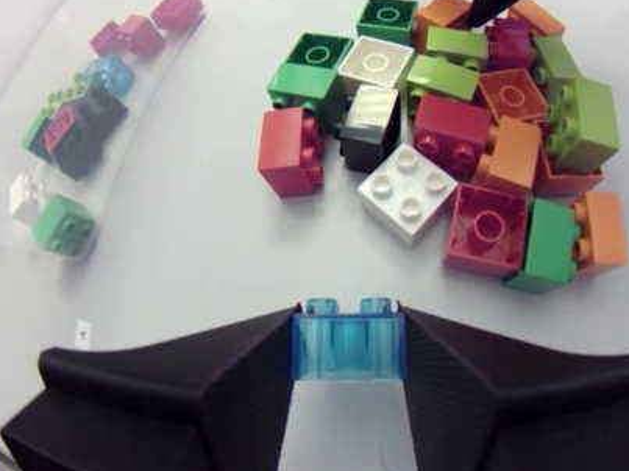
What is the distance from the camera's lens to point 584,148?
10.5 centimetres

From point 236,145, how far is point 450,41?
0.425ft

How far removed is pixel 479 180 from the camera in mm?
136

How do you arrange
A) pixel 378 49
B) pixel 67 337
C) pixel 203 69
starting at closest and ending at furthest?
pixel 378 49 < pixel 67 337 < pixel 203 69

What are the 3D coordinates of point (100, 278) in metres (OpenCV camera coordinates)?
(-0.134, 0.028, 0.192)

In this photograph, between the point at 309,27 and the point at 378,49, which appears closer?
the point at 378,49

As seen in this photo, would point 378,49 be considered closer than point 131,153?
Yes

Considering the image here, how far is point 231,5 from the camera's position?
0.244 meters

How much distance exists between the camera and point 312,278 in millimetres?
162

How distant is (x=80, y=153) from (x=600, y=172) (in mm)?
276

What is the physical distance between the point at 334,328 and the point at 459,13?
0.174 meters

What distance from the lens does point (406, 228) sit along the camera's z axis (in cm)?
14.0

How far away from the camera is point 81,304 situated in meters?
0.191

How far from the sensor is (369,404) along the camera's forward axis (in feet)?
0.459

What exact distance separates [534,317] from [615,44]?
0.216 metres

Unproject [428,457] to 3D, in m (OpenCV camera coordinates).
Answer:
(0.025, 0.052, 0.067)

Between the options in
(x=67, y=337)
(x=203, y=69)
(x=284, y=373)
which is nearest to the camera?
(x=284, y=373)

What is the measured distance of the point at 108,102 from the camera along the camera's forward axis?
18.4 centimetres

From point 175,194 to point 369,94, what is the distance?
0.122 metres

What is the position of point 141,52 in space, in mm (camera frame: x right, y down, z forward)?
(-121, -122, 196)

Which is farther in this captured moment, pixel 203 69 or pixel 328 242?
pixel 203 69

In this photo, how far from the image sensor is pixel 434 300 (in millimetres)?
146

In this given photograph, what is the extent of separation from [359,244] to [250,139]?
88 millimetres
